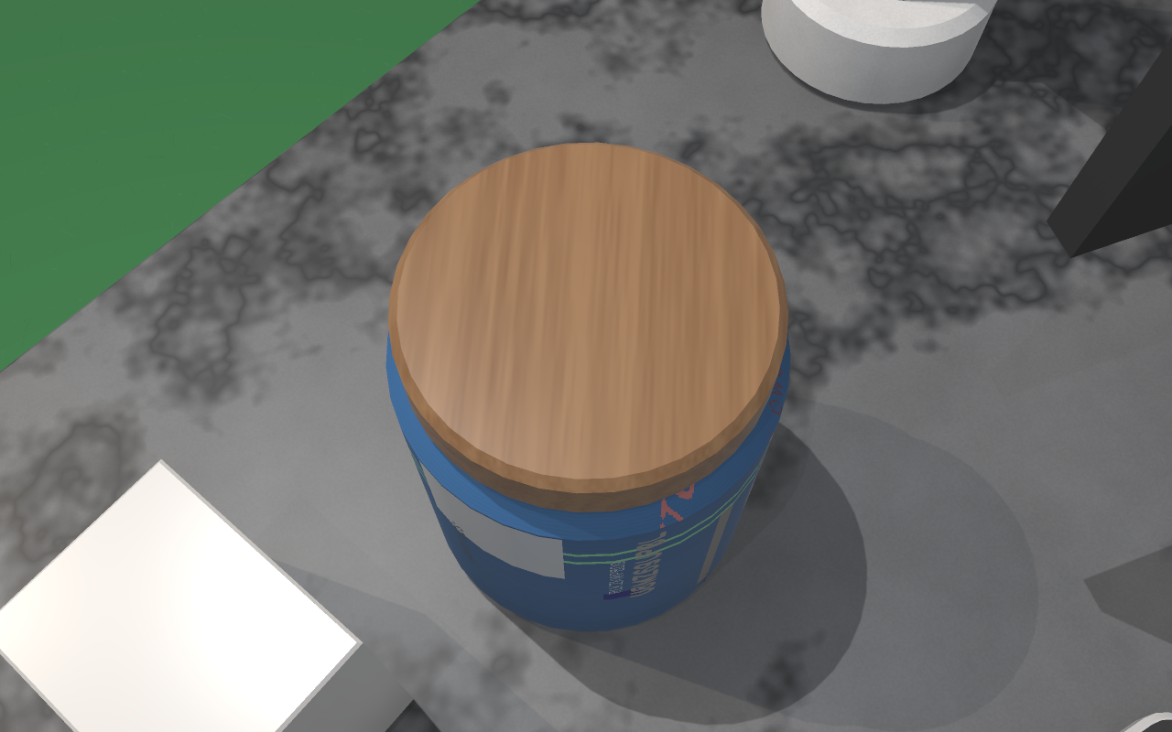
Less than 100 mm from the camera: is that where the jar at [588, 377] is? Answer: no
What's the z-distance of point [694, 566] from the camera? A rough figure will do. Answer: ~259 mm
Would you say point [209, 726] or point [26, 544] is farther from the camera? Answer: point [26, 544]
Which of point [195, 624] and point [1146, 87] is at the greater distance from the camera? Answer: point [195, 624]
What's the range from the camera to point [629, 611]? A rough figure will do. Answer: ~271 mm
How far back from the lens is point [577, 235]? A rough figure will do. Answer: ~219 mm
